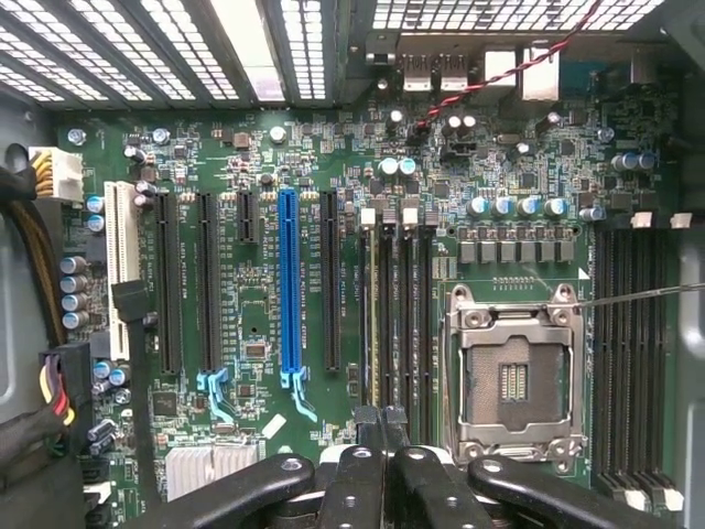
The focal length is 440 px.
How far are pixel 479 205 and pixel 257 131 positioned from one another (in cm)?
11.9

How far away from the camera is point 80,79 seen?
181mm

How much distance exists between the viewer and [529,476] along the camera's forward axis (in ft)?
0.313

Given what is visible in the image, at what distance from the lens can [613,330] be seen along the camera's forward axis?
231 mm

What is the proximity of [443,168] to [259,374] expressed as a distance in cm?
14.3

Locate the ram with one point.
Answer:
[375,320]

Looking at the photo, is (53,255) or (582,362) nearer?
(53,255)

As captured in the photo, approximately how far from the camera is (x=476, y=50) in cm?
20.0

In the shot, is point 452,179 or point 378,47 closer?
point 378,47

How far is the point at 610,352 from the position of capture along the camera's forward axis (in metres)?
0.231

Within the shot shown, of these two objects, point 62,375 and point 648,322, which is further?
point 648,322

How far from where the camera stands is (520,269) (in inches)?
8.99

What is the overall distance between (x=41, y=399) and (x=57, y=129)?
0.441 feet

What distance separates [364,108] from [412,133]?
0.097 ft

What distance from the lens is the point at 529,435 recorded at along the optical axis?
0.228m

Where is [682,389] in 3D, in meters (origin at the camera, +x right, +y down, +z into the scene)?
(0.179, 0.064, 0.231)

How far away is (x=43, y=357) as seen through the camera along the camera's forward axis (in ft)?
0.649

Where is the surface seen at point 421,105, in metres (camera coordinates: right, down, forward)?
(0.036, -0.085, 0.222)
